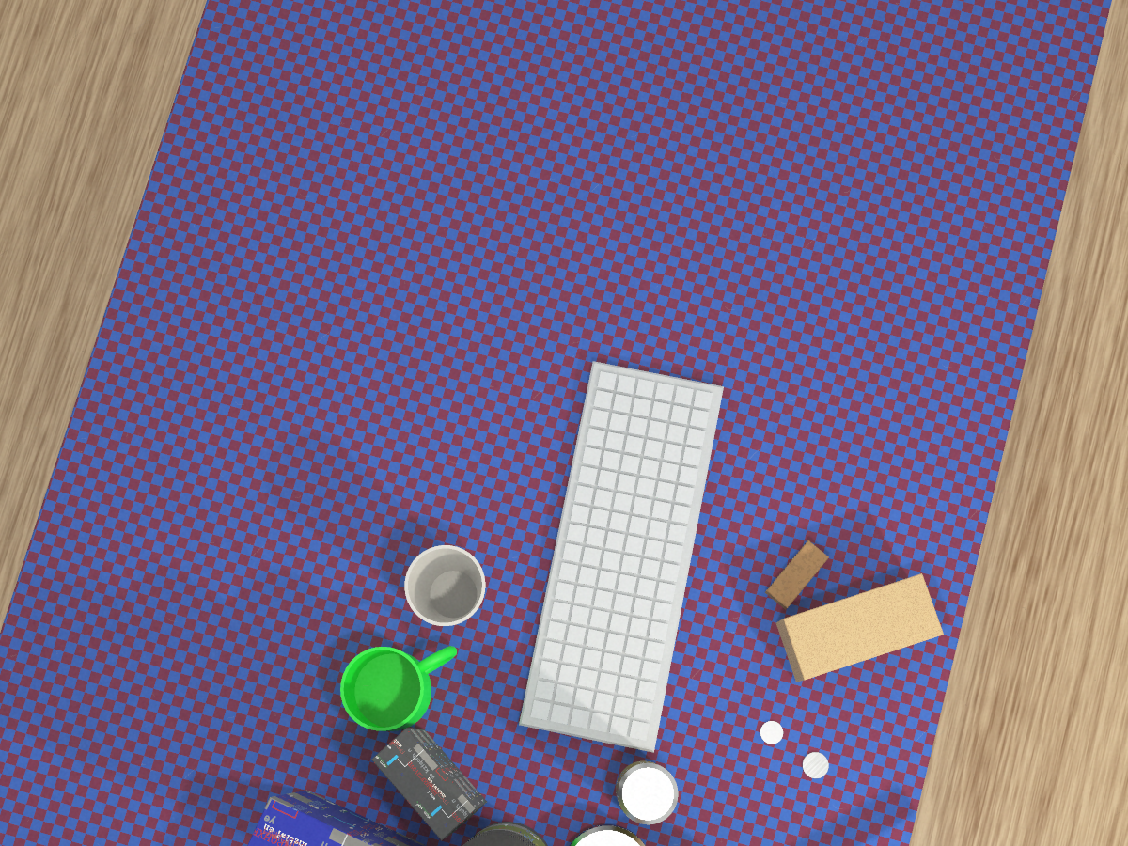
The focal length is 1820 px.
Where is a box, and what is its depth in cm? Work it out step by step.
Location: (859, 628)
Endpoints: (786, 651), (932, 603)
Span in pixels = √((932 - 786)² + (651 - 603)²) = 154 px
True span ≈ 14.2 cm
Distance = focal length × true span / span in pixels = 1820 × 14.2 / 154 = 167.8 cm
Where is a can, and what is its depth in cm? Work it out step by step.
Location: (647, 792)
Endpoints: (623, 770), (669, 815)
Span in pixels = √((669 - 623)² + (815 - 770)²) = 64 px
True span ≈ 5.5 cm
Distance = focal length × true span / span in pixels = 1820 × 5.5 / 64 = 156.4 cm
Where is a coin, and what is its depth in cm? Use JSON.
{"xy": [771, 732], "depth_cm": 172.8}
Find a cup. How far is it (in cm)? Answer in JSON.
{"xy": [445, 586], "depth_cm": 175.5}
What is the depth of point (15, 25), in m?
2.651
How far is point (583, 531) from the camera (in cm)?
174.8
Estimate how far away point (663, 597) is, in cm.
173.7
